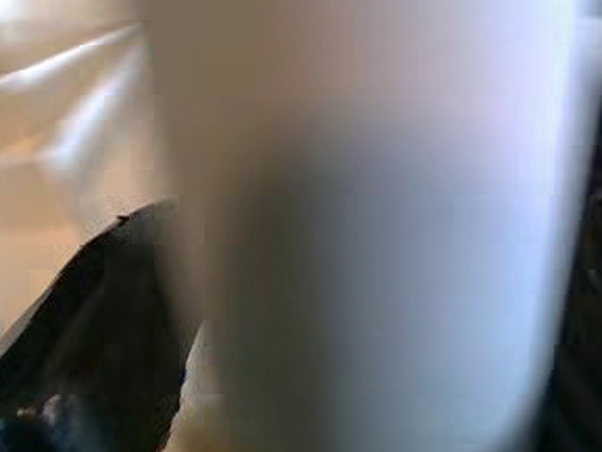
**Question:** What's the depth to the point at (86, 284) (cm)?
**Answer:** about 7.2 cm

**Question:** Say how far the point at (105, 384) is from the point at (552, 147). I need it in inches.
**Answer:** about 2.1 in

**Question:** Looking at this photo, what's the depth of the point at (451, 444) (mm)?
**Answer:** about 64 mm

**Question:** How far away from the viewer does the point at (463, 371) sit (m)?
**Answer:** about 0.062 m

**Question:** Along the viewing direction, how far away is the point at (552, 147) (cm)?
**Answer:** about 5.9 cm

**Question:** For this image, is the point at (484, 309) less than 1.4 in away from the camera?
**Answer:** nope

